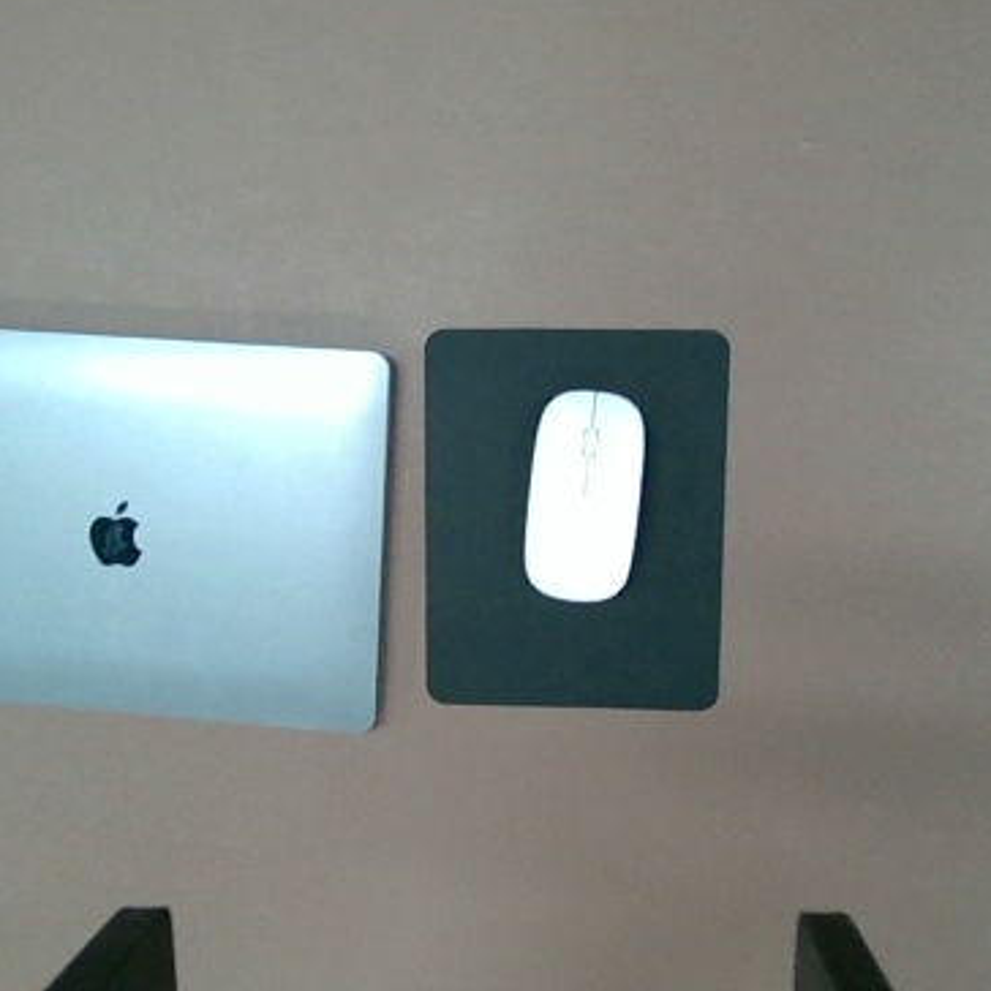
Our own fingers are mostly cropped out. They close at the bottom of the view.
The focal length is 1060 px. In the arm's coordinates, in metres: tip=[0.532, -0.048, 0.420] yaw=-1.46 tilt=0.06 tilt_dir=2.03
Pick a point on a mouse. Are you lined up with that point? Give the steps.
Mouse: pixel (586, 466)
Going straight down, the gripper lands at: (573, 600)
Offset right in the picture ≈ 0.008 m
Offset up in the picture ≈ 0.072 m
Picture right, in the arm's axes = (cos(yaw), sin(yaw)) = (cos(-1.46), sin(-1.46)) = (0.111, -0.994)
Picture up, in the arm's axes = (-sin(yaw), cos(yaw)) = (0.994, 0.111)
Move = offset right · picture right + offset up · picture up = 0.008 · (0.111, -0.994) + 0.072 · (0.994, 0.111) = (0.072, 0.000) m
Target = tip + move = (0.532, -0.048) + (0.072, 0.000) = (0.604, -0.048) m
Distance to move = √(0.072² + 0.000²) = 0.072 m
Lined up (within 0.02 m)? 0.072 ≥ 0.02, so no
